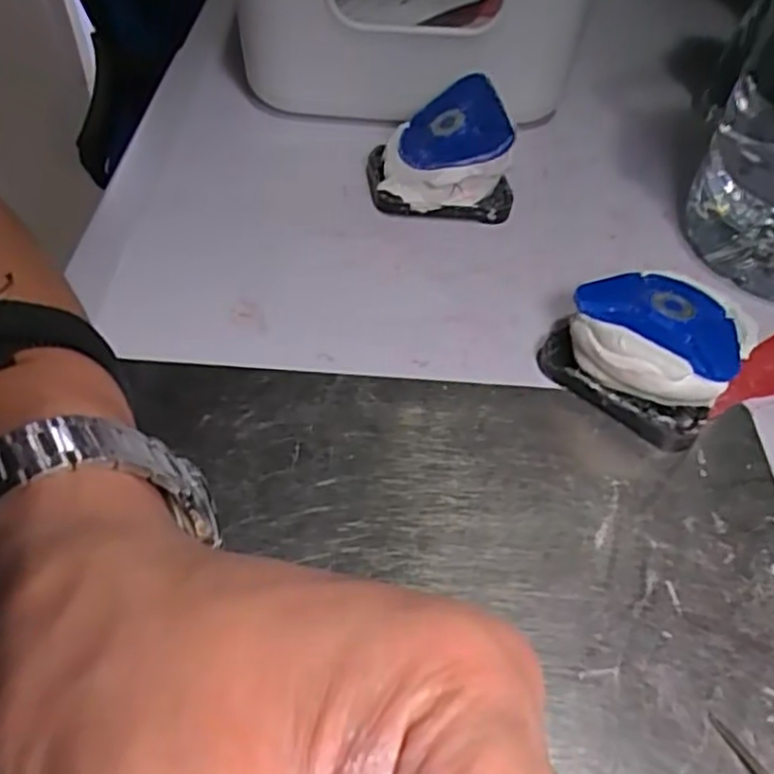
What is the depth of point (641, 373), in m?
0.265
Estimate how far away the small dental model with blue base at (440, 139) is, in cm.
35.4
